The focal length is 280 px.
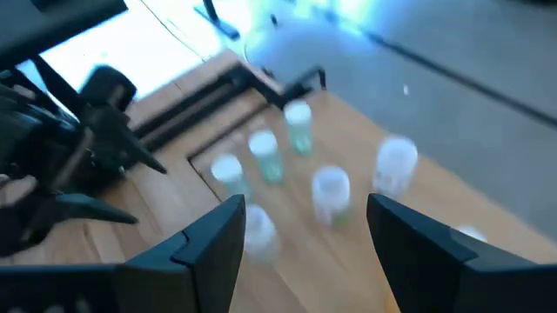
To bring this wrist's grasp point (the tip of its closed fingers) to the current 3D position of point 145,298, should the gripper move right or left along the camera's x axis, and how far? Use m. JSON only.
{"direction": "left", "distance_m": 0.032}

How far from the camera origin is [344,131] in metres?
0.33

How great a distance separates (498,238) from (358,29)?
81.82 inches

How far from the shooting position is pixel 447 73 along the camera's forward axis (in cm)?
165.8

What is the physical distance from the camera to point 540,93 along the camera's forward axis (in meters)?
1.48

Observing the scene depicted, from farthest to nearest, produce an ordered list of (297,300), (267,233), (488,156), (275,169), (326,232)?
(488,156)
(275,169)
(326,232)
(297,300)
(267,233)

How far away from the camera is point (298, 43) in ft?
6.72

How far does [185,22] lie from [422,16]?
191.4 centimetres

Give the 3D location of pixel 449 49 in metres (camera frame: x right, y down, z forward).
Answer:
(1.050, -0.678, 1.772)

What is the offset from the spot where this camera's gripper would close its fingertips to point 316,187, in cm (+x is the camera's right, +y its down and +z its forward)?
(1.6, 0.7, 12.3)

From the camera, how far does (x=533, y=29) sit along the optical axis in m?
1.76

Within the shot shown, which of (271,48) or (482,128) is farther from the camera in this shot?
(271,48)

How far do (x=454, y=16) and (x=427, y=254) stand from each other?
2.43m

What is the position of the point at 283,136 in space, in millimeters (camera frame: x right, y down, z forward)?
(-1, -24, 340)

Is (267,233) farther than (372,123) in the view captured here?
No

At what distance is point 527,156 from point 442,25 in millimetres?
1102

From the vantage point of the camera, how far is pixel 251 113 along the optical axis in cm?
57.5

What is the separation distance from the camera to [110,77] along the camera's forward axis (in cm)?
29.7

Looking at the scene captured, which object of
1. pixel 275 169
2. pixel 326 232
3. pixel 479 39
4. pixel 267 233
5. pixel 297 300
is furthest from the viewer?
pixel 479 39

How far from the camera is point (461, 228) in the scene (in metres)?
0.25

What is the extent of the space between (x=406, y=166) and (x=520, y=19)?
234.0cm

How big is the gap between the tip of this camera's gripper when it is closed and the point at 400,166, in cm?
15.8

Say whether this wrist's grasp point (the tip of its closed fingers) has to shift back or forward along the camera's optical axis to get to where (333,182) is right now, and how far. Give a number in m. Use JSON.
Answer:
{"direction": "forward", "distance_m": 0.123}

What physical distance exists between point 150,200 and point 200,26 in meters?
2.28

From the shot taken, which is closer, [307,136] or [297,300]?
[297,300]

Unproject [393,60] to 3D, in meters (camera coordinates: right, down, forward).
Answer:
(0.702, -0.616, 1.791)

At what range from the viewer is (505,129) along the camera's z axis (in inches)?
54.70
